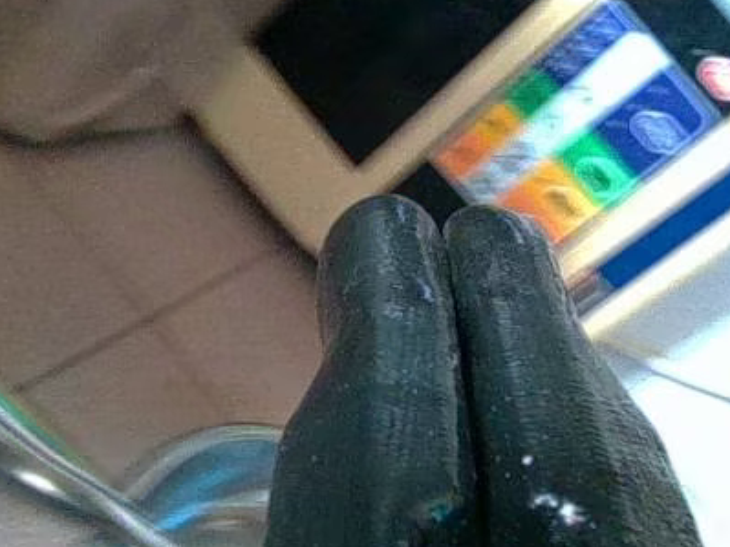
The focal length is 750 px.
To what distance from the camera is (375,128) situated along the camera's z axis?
1.078 feet

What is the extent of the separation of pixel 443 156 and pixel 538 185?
0.044 metres

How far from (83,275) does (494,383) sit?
21.7 cm

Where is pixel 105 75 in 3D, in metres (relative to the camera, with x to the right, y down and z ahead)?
(-0.093, -0.071, 0.260)

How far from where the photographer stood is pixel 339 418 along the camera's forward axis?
0.064m

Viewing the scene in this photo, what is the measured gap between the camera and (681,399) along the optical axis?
50.0 centimetres

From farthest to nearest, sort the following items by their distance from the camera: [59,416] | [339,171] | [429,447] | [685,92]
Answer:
[339,171] → [685,92] → [59,416] → [429,447]

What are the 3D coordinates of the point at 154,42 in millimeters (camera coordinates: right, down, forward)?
(-76, -83, 260)

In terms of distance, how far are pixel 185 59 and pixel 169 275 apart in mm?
85

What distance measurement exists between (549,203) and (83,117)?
194 millimetres

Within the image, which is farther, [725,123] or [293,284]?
[293,284]

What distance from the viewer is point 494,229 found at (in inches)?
3.52

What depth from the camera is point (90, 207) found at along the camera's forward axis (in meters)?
0.277

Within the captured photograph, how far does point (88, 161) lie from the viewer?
291 millimetres

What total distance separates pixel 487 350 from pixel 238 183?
306mm

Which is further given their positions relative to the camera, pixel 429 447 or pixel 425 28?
pixel 425 28

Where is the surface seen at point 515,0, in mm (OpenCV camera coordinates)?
(62, -114, 295)

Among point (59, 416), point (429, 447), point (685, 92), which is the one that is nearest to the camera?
point (429, 447)

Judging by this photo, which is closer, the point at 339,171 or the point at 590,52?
the point at 590,52

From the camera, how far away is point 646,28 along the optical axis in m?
0.285

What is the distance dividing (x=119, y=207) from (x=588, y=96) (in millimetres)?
196

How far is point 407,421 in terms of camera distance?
0.205 ft

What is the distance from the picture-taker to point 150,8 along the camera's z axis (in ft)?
0.800
